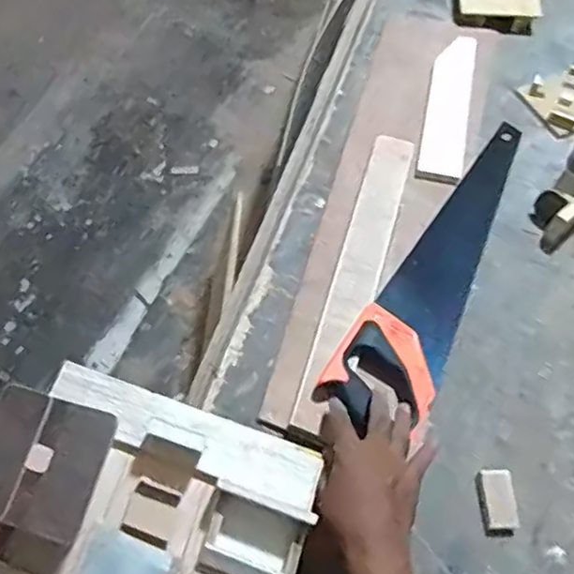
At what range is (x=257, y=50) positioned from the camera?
219.5 cm

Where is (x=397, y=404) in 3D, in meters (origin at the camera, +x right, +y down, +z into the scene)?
(0.113, 0.121, 0.697)

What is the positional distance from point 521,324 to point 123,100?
1.676 metres

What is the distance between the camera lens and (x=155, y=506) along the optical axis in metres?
0.603

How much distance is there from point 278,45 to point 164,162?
0.686 meters

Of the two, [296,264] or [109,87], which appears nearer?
[296,264]

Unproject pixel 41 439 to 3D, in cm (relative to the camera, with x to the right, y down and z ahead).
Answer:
(-20.7, 12.7, 51.3)

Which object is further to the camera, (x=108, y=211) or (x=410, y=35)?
(x=108, y=211)

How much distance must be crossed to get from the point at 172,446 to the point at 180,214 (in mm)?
1306

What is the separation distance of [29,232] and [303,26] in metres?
1.287

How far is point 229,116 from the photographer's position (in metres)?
2.046

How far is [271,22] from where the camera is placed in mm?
2294

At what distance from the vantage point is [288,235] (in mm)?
844

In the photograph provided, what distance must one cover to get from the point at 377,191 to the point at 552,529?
427 millimetres

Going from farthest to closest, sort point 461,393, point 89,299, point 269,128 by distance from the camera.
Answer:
point 269,128
point 89,299
point 461,393

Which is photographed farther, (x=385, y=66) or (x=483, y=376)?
(x=385, y=66)

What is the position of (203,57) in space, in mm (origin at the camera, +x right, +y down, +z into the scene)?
(-305, -851, 2164)

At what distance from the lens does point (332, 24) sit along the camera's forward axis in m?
1.347

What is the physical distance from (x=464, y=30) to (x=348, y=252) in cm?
47.5

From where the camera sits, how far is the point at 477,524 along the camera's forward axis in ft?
2.294

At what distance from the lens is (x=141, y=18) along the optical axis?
2243 millimetres

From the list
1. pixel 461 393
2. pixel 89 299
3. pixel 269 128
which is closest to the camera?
pixel 461 393

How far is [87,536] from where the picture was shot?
57.8cm
